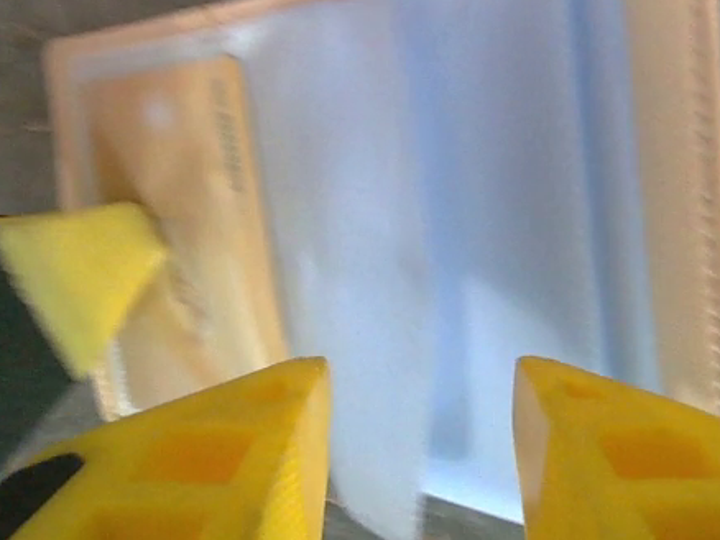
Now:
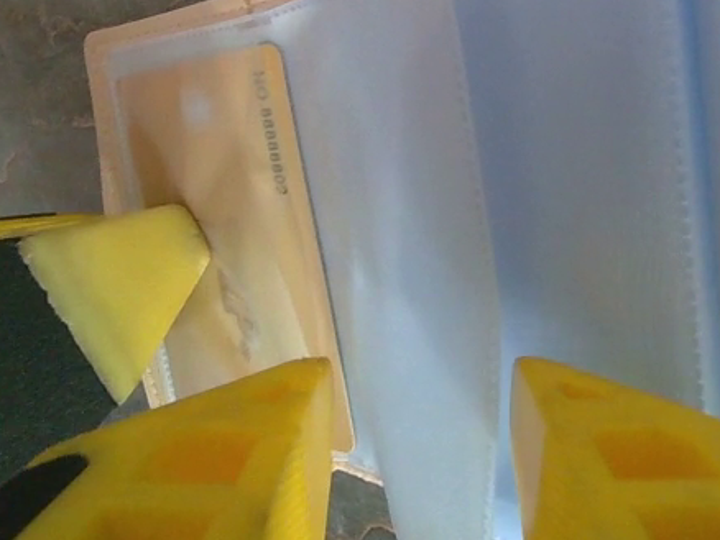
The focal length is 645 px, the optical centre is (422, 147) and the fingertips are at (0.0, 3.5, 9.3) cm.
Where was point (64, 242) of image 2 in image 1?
[34, 232]
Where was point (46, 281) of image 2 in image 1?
[16, 264]
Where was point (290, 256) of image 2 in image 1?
[244, 250]
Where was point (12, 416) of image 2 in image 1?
out of view
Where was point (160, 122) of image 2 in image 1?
[120, 124]
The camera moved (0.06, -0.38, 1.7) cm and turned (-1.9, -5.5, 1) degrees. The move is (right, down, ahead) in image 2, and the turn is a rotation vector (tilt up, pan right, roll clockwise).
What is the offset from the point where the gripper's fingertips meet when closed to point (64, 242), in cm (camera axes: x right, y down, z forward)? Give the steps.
Same point in image 1: (34, 232)
Lens distortion: small
Corrected for the turn = (34, 232) rotated by (1.9, 5.5, -1) degrees = (116, 212)
Parallax in x = 116 - 64 = 52 px
Pixels from centre = 116 - 422 = -306 px
Depth = (focal length * move right - pixels from centre * move ahead) / parallax = (645 * 0.06 - (-306) * 1.7) / 52 = (38.7 - (-520.2)) / 52 = 558.9 / 52 = 10.7 cm
Right of the camera = (x - centre x) * depth / focal length = (64 - 422) * 10.7 / 645 = -5.9 cm
Down from the camera = (y - centre y) * depth / focal length = (242 - 147) * 10.7 / 645 = 1.6 cm
Offset = (right, down, depth) - fingertips = (-5.9, 1.6, 10.7) - (0.0, 3.5, 9.3) = (-5.9, -1.9, 1.4) cm
Would the fingertips close on that exact spot? no
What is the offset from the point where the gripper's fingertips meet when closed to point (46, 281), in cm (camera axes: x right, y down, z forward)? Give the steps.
Same point in image 1: (16, 264)
Lens distortion: small
Corrected for the turn = (16, 264) rotated by (1.9, 5.5, -1) degrees = (101, 243)
Parallax in x = 101 - 46 = 55 px
Pixels from centre = 101 - 422 = -321 px
Depth = (focal length * move right - pixels from centre * move ahead) / parallax = (645 * 0.06 - (-321) * 1.7) / 55 = (38.7 - (-545.7)) / 55 = 584.4 / 55 = 10.6 cm
Right of the camera = (x - centre x) * depth / focal length = (46 - 422) * 10.6 / 645 = -6.2 cm
Down from the camera = (y - centre y) * depth / focal length = (281 - 147) * 10.6 / 645 = 2.2 cm
Offset = (right, down, depth) - fingertips = (-6.2, 2.2, 10.6) - (0.0, 3.5, 9.3) = (-6.2, -1.3, 1.3) cm
Would the fingertips close on that exact spot? no
